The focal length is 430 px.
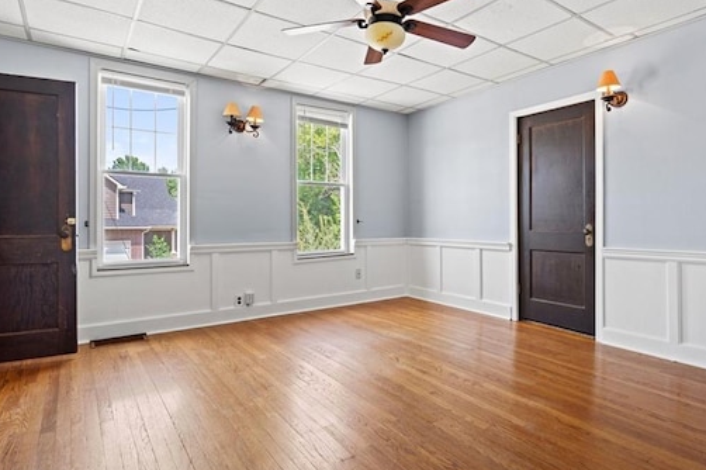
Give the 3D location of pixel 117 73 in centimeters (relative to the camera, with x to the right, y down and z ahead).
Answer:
(-226, -156, 426)

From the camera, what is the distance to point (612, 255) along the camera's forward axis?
3769 millimetres

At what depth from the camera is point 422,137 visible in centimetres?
601

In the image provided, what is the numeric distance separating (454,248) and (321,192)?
1873 millimetres

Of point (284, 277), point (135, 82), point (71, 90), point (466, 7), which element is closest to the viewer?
point (466, 7)

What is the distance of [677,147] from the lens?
330cm

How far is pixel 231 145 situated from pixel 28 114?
1.79 metres

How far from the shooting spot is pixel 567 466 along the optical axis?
6.38 feet

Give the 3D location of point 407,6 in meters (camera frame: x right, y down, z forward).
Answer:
(0.33, -1.37, 2.52)

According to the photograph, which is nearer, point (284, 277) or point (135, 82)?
point (135, 82)

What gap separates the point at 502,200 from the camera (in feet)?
16.0

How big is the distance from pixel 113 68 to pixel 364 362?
3604 mm

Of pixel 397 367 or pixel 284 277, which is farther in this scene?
pixel 284 277

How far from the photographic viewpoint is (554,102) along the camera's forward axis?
13.9 ft

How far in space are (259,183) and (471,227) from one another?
2.62m

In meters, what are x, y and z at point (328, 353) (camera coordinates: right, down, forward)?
(-0.20, 1.00, 3.68)

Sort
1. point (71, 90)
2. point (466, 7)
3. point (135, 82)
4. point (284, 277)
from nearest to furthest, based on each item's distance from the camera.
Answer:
1. point (466, 7)
2. point (71, 90)
3. point (135, 82)
4. point (284, 277)

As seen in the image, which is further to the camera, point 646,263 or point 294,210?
point 294,210

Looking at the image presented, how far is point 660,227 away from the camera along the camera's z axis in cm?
345

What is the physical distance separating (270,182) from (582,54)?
11.6ft

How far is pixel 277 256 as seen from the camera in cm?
519

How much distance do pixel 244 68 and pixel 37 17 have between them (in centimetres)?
165

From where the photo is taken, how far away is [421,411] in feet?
8.37
